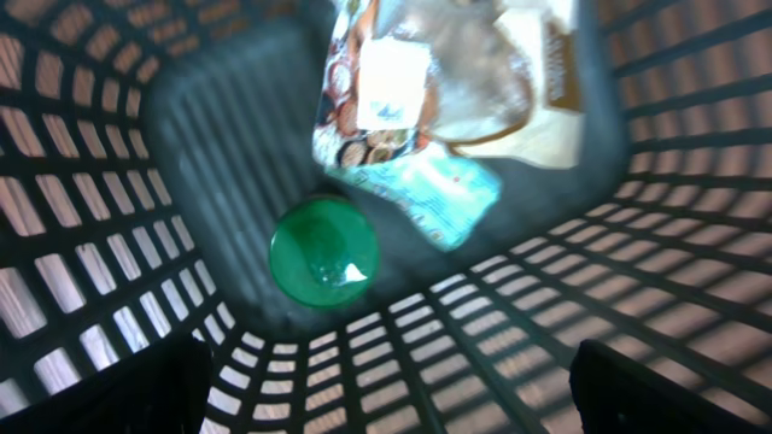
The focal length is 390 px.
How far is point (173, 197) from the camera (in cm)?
27.9
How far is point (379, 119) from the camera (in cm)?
23.8
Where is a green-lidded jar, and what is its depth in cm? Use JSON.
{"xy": [326, 258], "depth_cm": 23.0}
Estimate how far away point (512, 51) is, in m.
0.262
